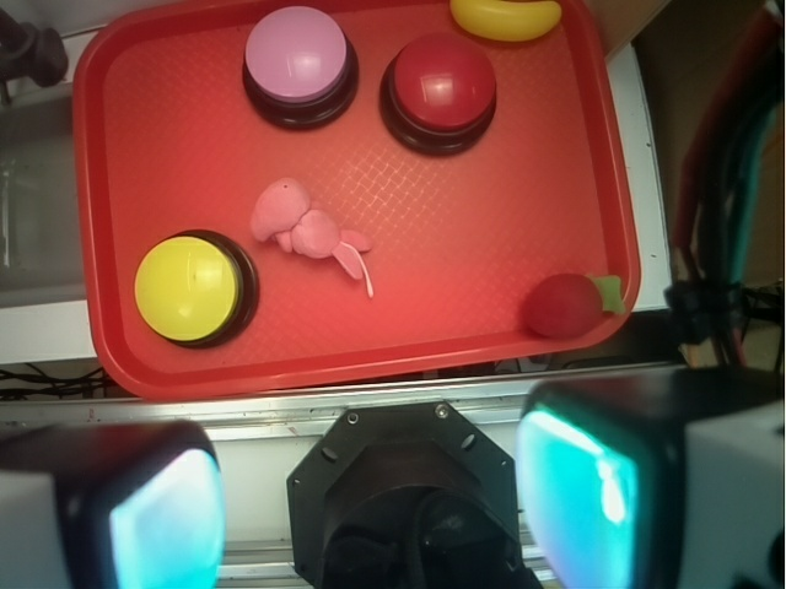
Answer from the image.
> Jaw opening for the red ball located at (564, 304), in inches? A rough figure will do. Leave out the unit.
2
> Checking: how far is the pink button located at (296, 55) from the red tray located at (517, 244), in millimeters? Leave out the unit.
208
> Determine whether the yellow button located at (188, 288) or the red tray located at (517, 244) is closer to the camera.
yellow button
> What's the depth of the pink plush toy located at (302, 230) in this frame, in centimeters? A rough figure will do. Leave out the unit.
27
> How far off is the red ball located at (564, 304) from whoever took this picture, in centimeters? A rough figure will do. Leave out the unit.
27
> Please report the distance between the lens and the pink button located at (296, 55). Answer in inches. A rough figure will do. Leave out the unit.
11
